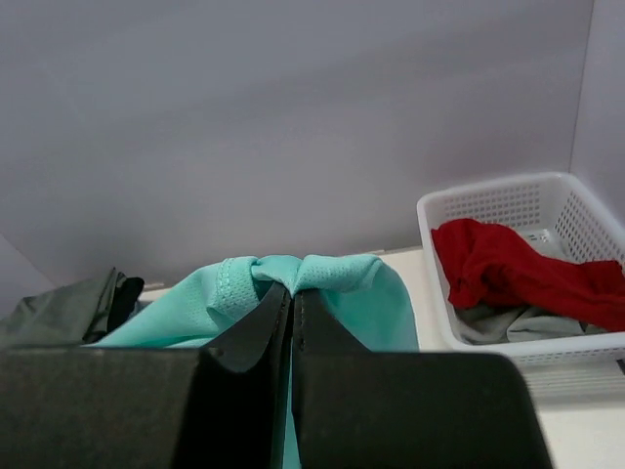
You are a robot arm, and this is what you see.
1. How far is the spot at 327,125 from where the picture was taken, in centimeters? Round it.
65 centimeters
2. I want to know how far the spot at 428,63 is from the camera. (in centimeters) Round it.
57 centimeters
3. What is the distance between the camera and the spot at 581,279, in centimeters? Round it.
52 centimeters
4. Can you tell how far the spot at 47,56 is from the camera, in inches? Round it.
24 inches
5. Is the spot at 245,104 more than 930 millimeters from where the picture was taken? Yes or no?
no
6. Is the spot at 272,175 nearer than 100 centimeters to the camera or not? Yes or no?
yes
